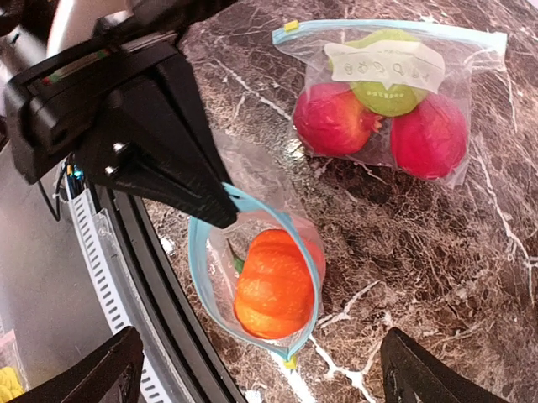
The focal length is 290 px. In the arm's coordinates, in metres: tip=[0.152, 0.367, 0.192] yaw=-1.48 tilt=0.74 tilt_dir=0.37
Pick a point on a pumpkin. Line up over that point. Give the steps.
Pumpkin: pixel (273, 304)
Going straight down, the gripper lands at: (294, 317)
Error right in the picture ≈ -0.011 m
Error up in the picture ≈ 0.009 m
Picture right, in the arm's axes = (cos(yaw), sin(yaw)) = (cos(-1.48), sin(-1.48)) = (0.091, -0.996)
Picture up, in the arm's axes = (-sin(yaw), cos(yaw)) = (0.996, 0.091)
Move = error right * picture right + error up * picture up = -0.011 * (0.091, -0.996) + 0.009 * (0.996, 0.091) = (0.008, 0.012) m
Goal = tip + move = (0.152, 0.367) + (0.008, 0.012) = (0.160, 0.379) m
Distance to move = sqrt(0.008^2 + 0.012^2) = 0.014 m
Lined up to begin with (within 0.02 m)? 0.014 < 0.02, so yes
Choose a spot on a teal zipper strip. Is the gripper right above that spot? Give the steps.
Teal zipper strip: pixel (490, 41)
Going straight down, the gripper lands at: (294, 317)
Error right in the picture ≈ 0.184 m
Error up in the picture ≈ 0.197 m
Picture right, in the arm's axes = (cos(yaw), sin(yaw)) = (cos(-1.48), sin(-1.48)) = (0.091, -0.996)
Picture up, in the arm's axes = (-sin(yaw), cos(yaw)) = (0.996, 0.091)
Move = error right * picture right + error up * picture up = 0.184 * (0.091, -0.996) + 0.197 * (0.996, 0.091) = (0.213, -0.165) m
Goal = tip + move = (0.152, 0.367) + (0.213, -0.165) = (0.365, 0.202) m
Distance to move = sqrt(0.213^2 + (-0.165)^2) = 0.269 m
Lined up (within 0.02 m)? 0.269 >= 0.02, so no
